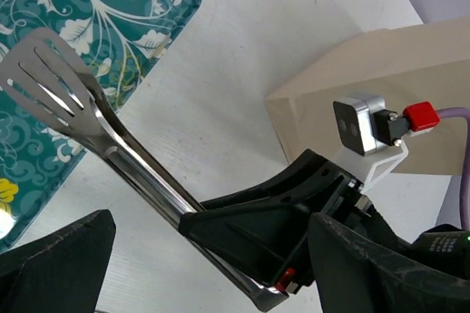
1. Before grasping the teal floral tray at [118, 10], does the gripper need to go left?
yep
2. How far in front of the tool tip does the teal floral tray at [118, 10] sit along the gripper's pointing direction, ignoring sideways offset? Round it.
12 inches
